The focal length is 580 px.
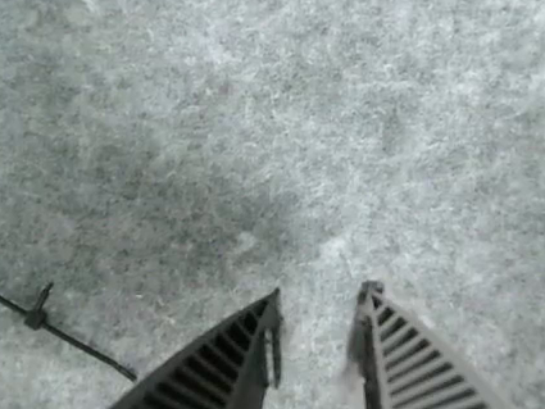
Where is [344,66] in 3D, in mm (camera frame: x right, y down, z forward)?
(21, -41, 173)

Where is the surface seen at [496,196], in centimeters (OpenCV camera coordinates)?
(6.4, -0.2, 16.3)

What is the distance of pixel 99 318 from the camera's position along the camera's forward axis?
0.166m

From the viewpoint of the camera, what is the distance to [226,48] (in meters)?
0.177

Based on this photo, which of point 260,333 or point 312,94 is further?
point 312,94

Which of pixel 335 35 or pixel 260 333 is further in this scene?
pixel 335 35

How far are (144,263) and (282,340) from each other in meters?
0.045

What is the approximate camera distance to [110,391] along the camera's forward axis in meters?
0.163

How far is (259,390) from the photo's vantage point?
0.120 m

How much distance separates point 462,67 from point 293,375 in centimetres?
10.2

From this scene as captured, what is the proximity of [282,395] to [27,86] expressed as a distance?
119 mm

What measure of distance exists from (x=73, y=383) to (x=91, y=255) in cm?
3.6

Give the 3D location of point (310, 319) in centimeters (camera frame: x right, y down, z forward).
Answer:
(1.1, 3.2, 16.0)

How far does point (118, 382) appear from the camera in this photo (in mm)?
163

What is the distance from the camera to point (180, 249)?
0.167 m

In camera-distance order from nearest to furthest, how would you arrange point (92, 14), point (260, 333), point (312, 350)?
point (260, 333) < point (312, 350) < point (92, 14)

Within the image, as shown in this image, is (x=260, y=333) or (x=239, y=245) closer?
(x=260, y=333)

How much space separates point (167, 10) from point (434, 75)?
8.3cm

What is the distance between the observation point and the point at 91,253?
0.169 metres

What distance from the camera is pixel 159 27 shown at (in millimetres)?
180

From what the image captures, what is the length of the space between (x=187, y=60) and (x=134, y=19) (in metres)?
0.021

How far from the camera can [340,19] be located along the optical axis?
17.5 centimetres

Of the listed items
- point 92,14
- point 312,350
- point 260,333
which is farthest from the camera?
point 92,14
